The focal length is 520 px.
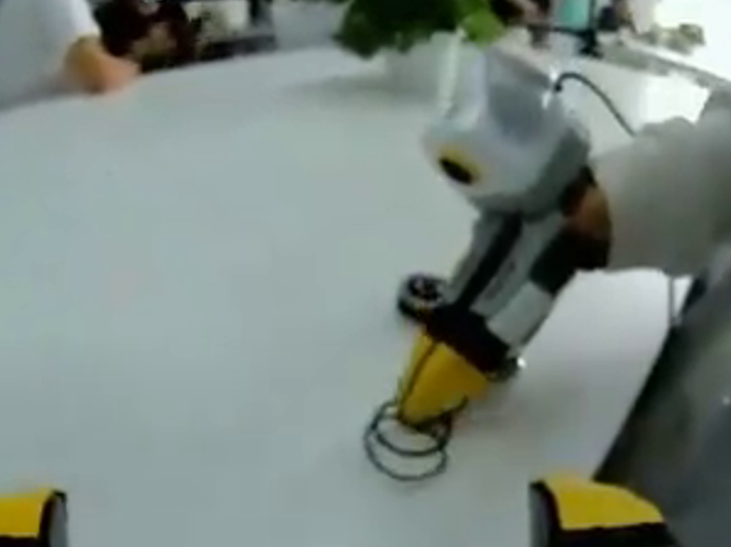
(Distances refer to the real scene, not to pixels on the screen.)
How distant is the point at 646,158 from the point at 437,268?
0.662 ft

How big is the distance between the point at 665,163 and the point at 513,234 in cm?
10.2

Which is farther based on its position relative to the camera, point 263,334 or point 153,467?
point 263,334

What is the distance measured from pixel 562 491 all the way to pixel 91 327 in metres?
0.328

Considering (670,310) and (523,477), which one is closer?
(523,477)

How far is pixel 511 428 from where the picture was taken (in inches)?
11.27

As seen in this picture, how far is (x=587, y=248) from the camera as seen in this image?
0.264 metres

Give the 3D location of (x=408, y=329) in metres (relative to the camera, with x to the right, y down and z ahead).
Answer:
(0.030, 0.039, 0.358)

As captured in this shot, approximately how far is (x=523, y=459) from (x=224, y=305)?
22.9 centimetres

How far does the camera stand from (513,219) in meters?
0.287

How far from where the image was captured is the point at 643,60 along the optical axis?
8.517 feet

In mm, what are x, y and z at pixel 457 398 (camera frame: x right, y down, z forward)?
(49, 65, 266)

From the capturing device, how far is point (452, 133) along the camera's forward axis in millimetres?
256

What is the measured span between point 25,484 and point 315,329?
209 mm

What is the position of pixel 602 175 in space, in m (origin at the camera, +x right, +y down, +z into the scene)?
(0.135, -0.053, 0.270)

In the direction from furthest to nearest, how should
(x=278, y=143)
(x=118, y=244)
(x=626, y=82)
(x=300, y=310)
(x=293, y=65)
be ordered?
(x=626, y=82)
(x=293, y=65)
(x=278, y=143)
(x=118, y=244)
(x=300, y=310)

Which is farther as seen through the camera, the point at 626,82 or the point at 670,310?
the point at 626,82

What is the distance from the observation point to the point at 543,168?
0.789 ft

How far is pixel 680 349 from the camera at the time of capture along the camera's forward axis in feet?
1.191

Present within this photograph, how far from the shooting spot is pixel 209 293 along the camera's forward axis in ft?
1.240

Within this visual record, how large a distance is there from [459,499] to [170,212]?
15.23 inches

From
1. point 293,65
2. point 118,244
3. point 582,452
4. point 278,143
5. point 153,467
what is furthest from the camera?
point 293,65

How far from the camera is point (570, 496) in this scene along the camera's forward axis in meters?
0.103
